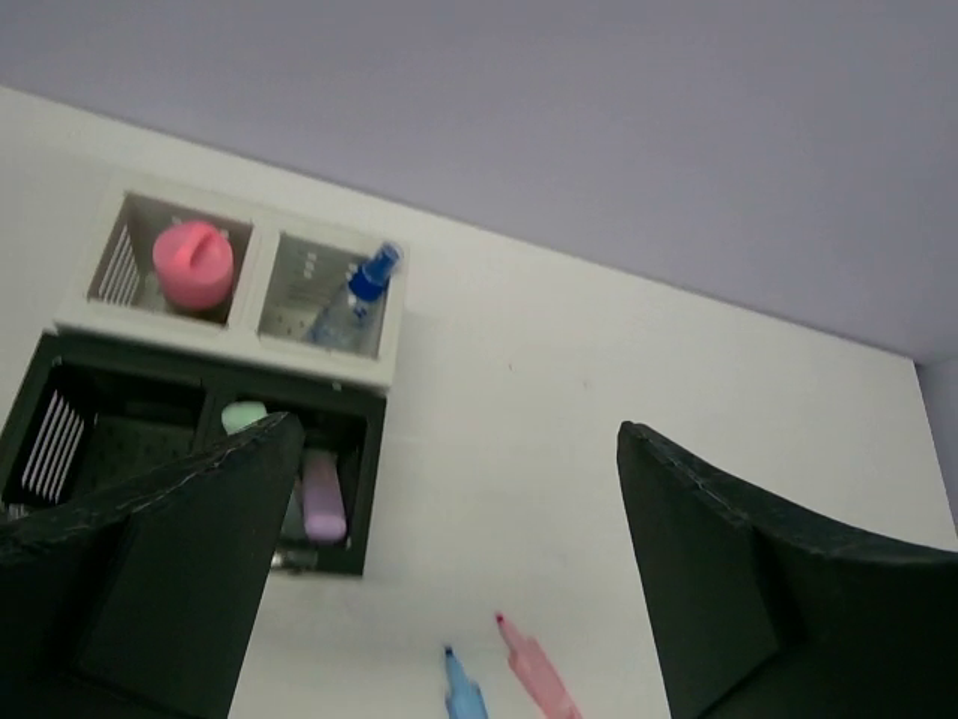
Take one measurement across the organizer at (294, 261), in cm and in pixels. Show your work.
Physical size ≈ 18.3 cm
Opposite edges: (89, 250), (402, 312)
Size in pixels = √((402 − 89)² + (312 − 250)²) = 319 px
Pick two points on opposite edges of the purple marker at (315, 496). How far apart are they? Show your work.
Physical size ≈ 2.2 cm
Opposite edges: (302, 498), (340, 494)
Size in pixels = √((340 − 302)² + (498 − 494)²) = 38 px
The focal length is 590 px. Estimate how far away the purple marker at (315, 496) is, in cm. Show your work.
Distance from the camera = focal length × physical size ÷ size in pixels = 590 × 2.2 ÷ 38 = 34.2 cm
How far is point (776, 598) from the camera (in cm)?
7.0
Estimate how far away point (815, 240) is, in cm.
59.0
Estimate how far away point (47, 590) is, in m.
0.07
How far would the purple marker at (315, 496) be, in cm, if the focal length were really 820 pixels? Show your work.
Distance from the camera = focal length × physical size ÷ size in pixels = 820 × 2.2 ÷ 38 = 47.5 cm
